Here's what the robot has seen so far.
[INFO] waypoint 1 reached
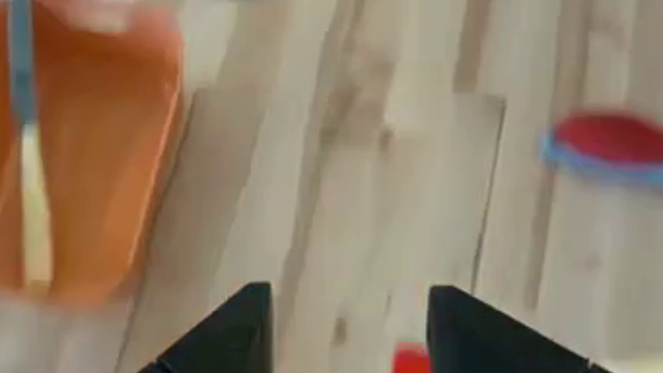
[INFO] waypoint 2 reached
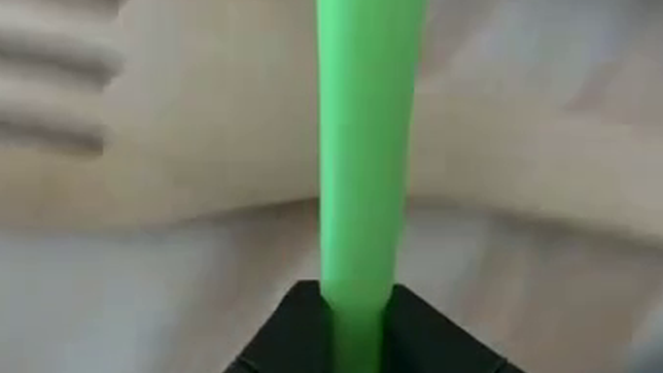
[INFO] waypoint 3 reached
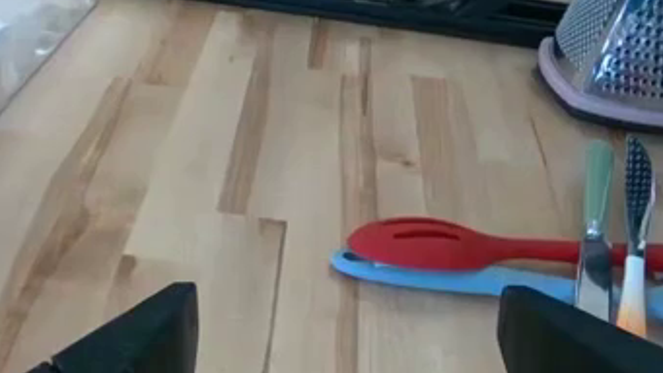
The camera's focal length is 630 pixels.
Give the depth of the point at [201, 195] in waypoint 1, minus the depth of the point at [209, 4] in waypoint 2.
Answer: 35.5 centimeters
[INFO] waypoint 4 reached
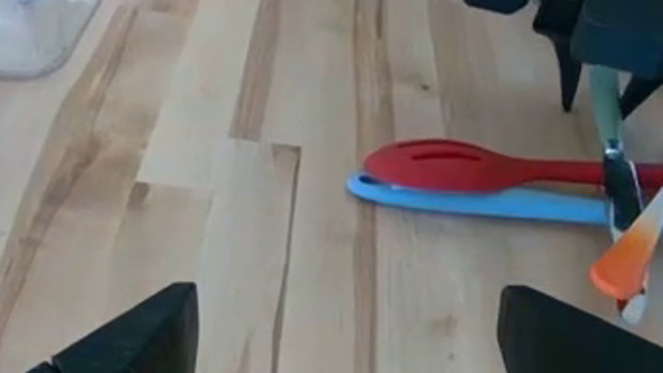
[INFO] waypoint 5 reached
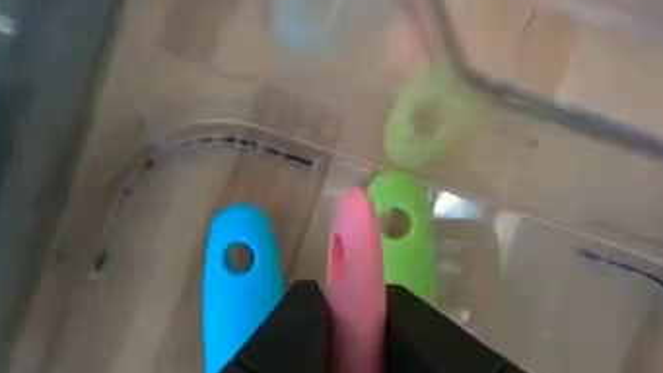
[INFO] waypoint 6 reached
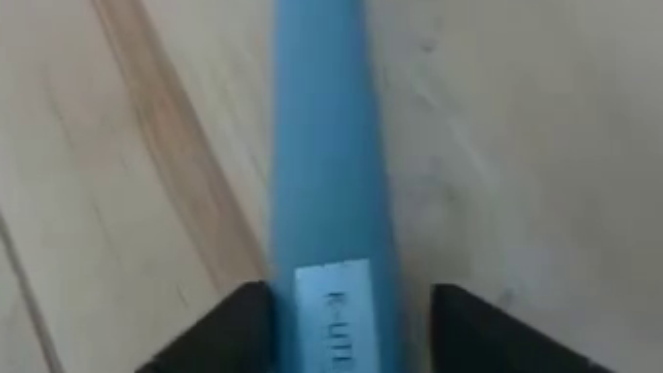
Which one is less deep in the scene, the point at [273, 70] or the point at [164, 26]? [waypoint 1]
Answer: The point at [164, 26]
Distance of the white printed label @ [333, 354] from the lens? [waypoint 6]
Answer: 9.2 centimeters
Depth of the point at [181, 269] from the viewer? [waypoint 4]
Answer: 30.1 centimeters
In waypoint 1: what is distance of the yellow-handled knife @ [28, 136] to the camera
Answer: 41.6 centimeters
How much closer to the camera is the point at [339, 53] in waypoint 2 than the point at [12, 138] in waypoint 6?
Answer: 3.1 centimeters
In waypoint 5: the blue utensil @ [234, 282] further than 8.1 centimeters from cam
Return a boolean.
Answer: True
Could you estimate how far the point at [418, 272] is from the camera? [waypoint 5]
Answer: 13.2 centimeters
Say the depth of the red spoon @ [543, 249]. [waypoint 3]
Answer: 37.5 centimeters
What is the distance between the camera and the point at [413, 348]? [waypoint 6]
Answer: 10.1 centimeters
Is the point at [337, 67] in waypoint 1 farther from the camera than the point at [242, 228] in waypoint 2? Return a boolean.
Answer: True
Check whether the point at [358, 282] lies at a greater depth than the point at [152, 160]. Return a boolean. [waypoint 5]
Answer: False
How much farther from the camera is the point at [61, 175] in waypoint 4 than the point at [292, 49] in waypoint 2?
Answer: 22.7 centimeters
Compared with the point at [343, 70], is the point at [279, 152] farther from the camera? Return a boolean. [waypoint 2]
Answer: True
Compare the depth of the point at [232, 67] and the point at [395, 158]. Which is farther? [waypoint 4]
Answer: The point at [232, 67]
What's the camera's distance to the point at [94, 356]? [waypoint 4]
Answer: 7.5 centimeters
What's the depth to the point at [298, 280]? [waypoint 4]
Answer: 30.5 centimeters
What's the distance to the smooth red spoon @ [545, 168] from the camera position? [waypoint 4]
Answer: 36.2 centimeters
